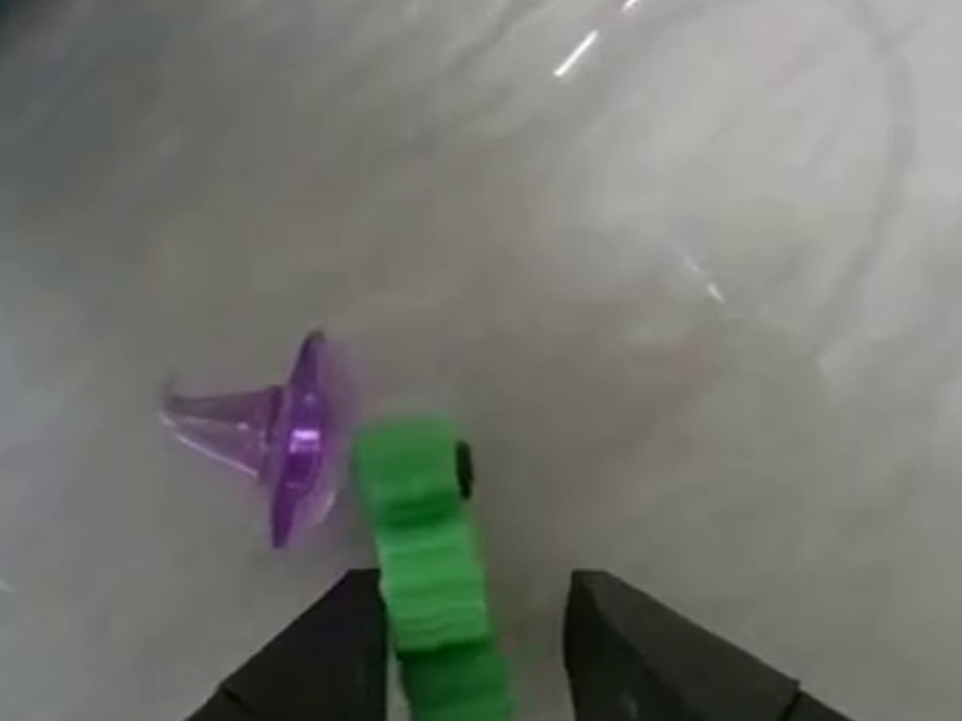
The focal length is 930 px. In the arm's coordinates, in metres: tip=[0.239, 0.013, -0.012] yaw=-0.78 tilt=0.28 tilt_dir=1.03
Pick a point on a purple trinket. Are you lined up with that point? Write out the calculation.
Purple trinket: at (277, 438)
Where the gripper would land: (484, 613)
Gap right in the picture ≈ -0.023 m
Gap up in the picture ≈ 0.022 m
Picture right, in the arm's axes = (cos(yaw), sin(yaw)) = (cos(-0.78), sin(-0.78)) = (0.711, -0.703)
Picture up, in the arm's axes = (-sin(yaw), cos(yaw)) = (0.703, 0.711)
Move = gap right × picture right + gap up × picture up = -0.023 × (0.711, -0.703) + 0.022 × (0.703, 0.711) = (-0.001, 0.032) m
Target = tip + move = (0.239, 0.013) + (-0.001, 0.032) = (0.238, 0.045) m
Distance to move = √((-0.001)² + 0.032²) = 0.032 m
Lined up (within 0.02 m)? 0.032 ≥ 0.02, so no
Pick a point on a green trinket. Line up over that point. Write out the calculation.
Green trinket: at (432, 575)
Where the gripper would land: (484, 613)
Gap right in the picture ≈ -0.005 m
Gap up in the picture ≈ 0.009 m
Picture right, in the arm's axes = (cos(yaw), sin(yaw)) = (cos(-0.78), sin(-0.78)) = (0.711, -0.703)
Picture up, in the arm's axes = (-sin(yaw), cos(yaw)) = (0.703, 0.711)
Move = gap right × picture right + gap up × picture up = -0.005 × (0.711, -0.703) + 0.009 × (0.703, 0.711) = (0.003, 0.010) m
Target = tip + move = (0.239, 0.013) + (0.003, 0.010) = (0.242, 0.023) m
Distance to move = √(0.003² + 0.010²) = 0.010 m
Already lined up (within 0.02 m)? 0.010 < 0.02, so yes
